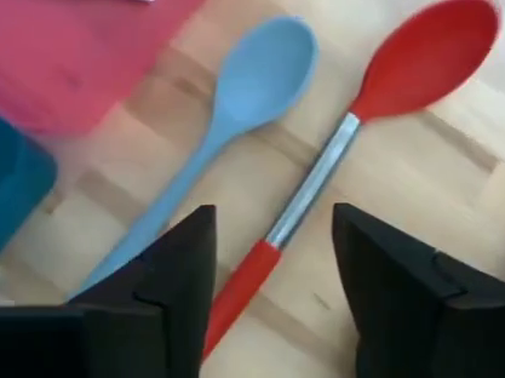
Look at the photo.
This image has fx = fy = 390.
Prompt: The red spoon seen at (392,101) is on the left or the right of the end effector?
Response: Confirmed: right.

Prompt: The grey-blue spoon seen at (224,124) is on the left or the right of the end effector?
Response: Confirmed: left.

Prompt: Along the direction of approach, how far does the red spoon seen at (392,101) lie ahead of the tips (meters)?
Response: 0.176 m ahead.

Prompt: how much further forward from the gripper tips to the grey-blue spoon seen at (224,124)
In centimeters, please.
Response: Around 15.5 cm to go.

